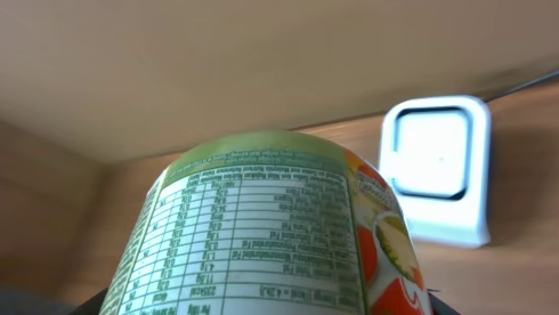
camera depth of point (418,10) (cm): 34.3
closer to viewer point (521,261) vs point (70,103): point (521,261)
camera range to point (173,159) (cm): 73.5
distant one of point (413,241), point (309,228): point (413,241)
